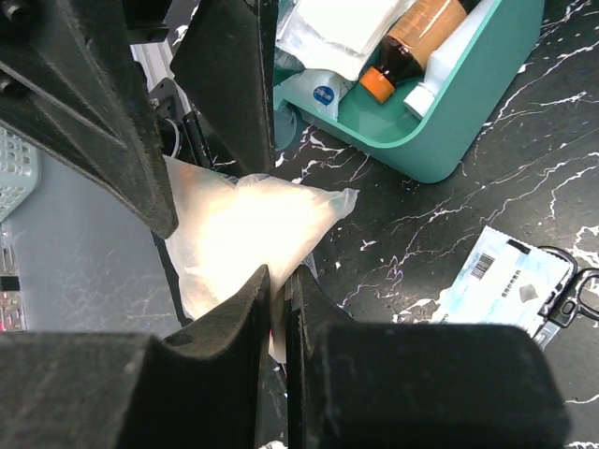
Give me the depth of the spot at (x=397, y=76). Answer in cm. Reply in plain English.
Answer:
I'd say 30.4 cm.
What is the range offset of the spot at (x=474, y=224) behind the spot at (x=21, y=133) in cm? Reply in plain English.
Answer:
Something like 16.3 cm.
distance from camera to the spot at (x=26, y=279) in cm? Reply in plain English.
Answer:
I'd say 66.1 cm.
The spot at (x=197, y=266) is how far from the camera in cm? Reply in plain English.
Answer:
The camera is 15.4 cm from the spot at (x=197, y=266).
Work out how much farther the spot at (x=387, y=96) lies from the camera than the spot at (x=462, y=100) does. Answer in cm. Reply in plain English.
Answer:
Roughly 9.5 cm.
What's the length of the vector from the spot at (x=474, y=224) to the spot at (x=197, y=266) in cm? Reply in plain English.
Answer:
Approximately 22.6 cm.
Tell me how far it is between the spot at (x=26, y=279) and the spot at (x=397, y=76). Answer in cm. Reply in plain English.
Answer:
I get 71.4 cm.
